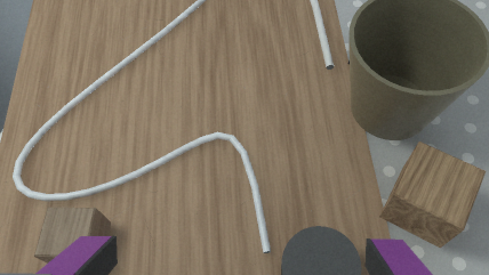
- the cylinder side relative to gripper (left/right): Right
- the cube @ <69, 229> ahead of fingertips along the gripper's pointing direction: 86 millimetres
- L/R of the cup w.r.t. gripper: Right
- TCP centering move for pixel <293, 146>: Right 29 millimetres and up 18 millimetres
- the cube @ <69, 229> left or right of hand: Left
